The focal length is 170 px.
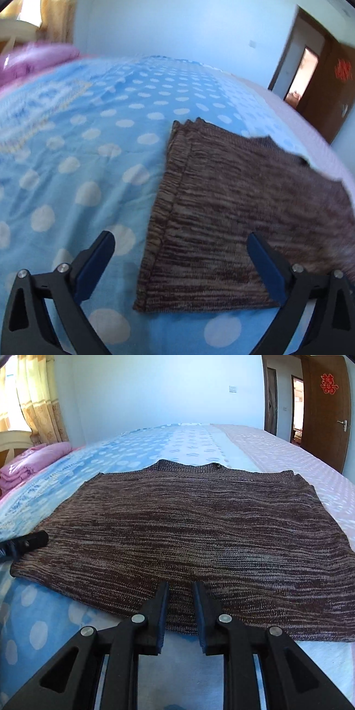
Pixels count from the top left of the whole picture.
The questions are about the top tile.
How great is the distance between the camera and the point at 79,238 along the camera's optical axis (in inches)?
4.60

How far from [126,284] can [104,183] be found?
0.102m

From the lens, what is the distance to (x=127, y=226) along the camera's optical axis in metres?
0.137

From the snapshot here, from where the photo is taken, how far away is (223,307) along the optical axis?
0.310 feet

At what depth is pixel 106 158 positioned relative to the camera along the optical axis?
0.616 feet

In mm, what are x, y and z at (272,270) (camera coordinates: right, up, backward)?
(50, -48, -66)

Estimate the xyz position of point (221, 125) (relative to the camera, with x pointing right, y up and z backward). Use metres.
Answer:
(0.083, 0.098, -0.295)

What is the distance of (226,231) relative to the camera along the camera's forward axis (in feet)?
0.472

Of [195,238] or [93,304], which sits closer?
[93,304]

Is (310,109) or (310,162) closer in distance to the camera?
(310,162)

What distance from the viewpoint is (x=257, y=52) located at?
59.11 inches

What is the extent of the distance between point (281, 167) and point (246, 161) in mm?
71

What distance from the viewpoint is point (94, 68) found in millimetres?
474

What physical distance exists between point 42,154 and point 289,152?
0.450 m

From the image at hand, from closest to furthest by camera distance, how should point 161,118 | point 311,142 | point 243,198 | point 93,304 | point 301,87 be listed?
point 93,304 < point 243,198 < point 161,118 < point 311,142 < point 301,87

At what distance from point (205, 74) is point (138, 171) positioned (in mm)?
727

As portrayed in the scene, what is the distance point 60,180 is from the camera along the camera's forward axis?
15.1 centimetres
